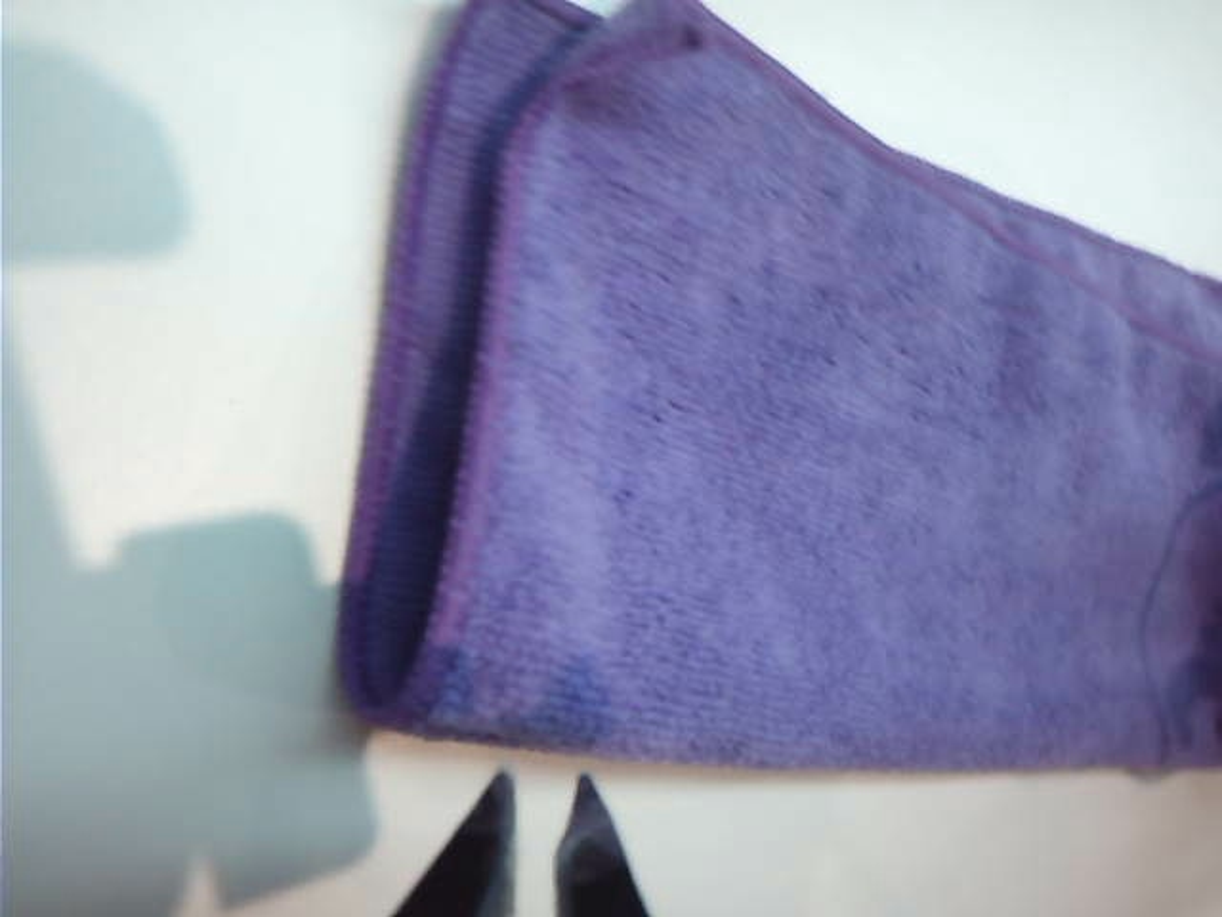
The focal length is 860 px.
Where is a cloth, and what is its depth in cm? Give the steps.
Pixel: (802, 440)
Edges: (775, 767), (815, 93)
Apparent size = sqrt((815 - 775)^2 + (767 - 93)^2) = 675 px
True size ≈ 14.1 cm
Distance = focal length * true size / apparent size = 860 * 14.1 / 675 = 18.0 cm
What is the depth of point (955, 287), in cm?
21.6
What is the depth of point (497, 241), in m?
0.147
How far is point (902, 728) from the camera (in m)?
0.215
